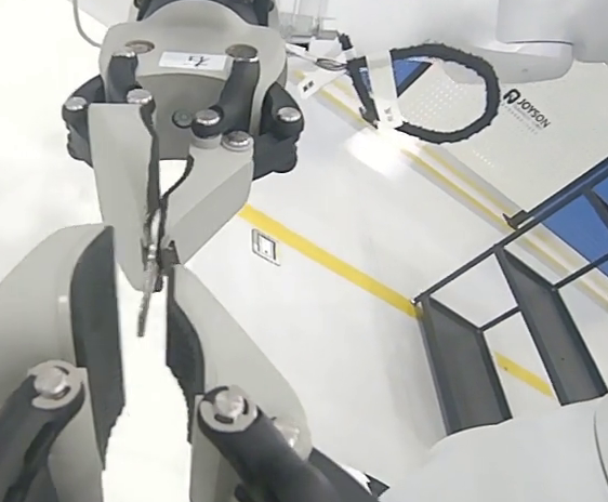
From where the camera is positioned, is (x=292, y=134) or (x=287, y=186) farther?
(x=287, y=186)

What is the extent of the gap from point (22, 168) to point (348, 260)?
208.6cm

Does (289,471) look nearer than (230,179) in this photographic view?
Yes

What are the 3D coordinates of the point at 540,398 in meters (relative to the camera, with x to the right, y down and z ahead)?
(1.181, 0.758, 2.960)

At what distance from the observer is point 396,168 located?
3.70 meters

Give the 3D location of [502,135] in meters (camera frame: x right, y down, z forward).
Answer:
(1.385, -0.819, 4.228)

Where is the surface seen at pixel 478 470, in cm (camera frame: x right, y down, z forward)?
(13.0, 16.5, 42.3)

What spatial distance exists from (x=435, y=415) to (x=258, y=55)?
2.11m

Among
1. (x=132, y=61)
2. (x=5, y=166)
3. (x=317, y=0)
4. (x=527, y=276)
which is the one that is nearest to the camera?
(x=132, y=61)

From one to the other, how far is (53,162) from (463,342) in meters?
2.33

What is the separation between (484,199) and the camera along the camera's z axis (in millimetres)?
4727

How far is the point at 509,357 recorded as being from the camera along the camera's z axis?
2.99 m

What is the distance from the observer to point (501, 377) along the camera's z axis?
2763mm

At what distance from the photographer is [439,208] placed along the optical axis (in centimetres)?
381.9

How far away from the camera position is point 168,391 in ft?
1.15

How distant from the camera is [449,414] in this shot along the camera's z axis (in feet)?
6.86

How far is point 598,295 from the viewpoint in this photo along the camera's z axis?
5567mm

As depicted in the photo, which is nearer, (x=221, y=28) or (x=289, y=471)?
(x=289, y=471)

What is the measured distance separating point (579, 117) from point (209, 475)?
455.5 cm

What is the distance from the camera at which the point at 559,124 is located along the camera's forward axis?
13.697ft

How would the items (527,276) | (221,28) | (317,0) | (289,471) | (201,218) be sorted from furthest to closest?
(527,276)
(317,0)
(221,28)
(201,218)
(289,471)

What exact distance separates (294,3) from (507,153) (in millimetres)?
4348

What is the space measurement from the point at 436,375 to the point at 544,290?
0.61 m
